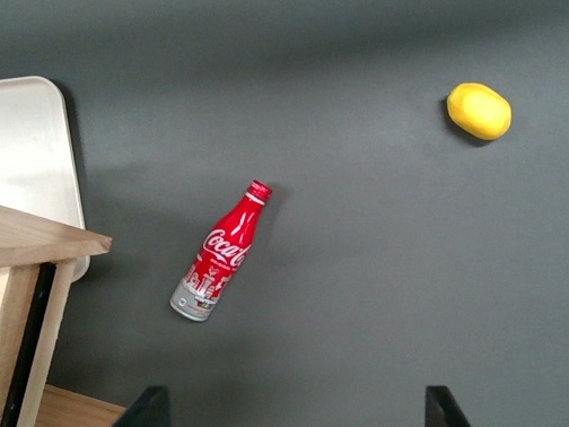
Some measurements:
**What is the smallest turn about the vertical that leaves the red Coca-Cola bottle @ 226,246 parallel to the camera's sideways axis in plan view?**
~58°.

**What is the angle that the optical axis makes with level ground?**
~84°.

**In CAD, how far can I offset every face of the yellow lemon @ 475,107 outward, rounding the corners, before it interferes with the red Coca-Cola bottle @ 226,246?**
~0.237 meters.

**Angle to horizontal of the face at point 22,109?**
~1°.

